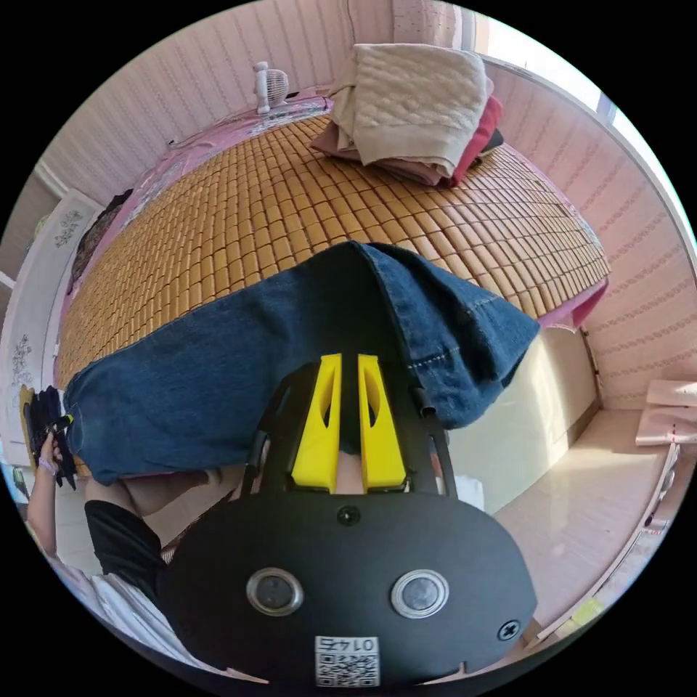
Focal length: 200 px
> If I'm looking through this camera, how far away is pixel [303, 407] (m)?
Pixel [303, 407] sits about 0.081 metres away.
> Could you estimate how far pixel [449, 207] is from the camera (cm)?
Somewhere near 19.6 centimetres.
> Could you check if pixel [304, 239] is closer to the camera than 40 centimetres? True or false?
true
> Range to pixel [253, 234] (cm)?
21.2 centimetres.
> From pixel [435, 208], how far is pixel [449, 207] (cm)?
It comes to 2.1 centimetres.
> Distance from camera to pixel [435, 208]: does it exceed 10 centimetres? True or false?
true
